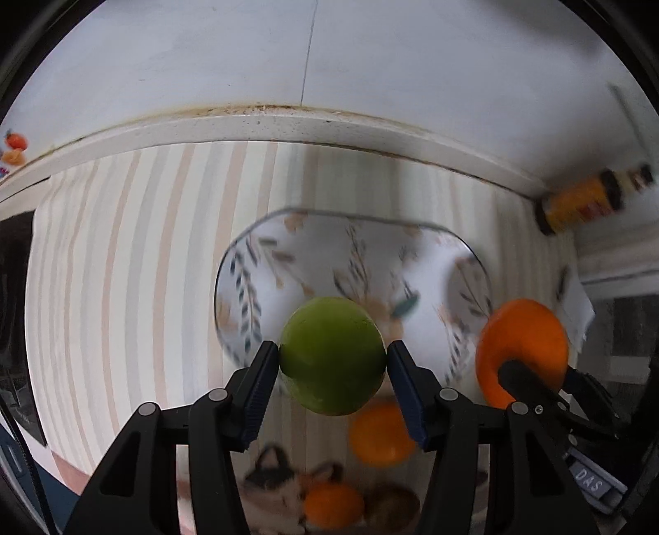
Q: Suppose a camera move to centre the held orange at 522,341 is too small. Which side of centre will the held orange at 522,341 still be on, right or left?
A: Right
Q: If the picture were rotated 90 degrees clockwise, would the held orange at 522,341 appear above or below the green apple?
A: Below
